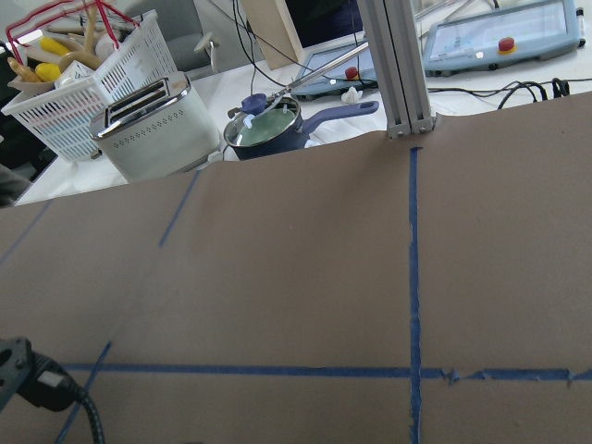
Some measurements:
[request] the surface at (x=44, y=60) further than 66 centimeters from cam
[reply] yes
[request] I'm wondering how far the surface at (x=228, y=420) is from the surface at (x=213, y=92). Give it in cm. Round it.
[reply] They're about 107 centimeters apart.
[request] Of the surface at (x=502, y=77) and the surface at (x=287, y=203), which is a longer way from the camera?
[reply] My answer is the surface at (x=502, y=77).
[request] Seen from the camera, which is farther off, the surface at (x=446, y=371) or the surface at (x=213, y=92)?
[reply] the surface at (x=213, y=92)
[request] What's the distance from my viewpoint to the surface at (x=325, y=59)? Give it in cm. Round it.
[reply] I'd estimate 116 centimeters.
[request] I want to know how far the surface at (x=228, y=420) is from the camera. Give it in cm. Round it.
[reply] 43 centimeters.
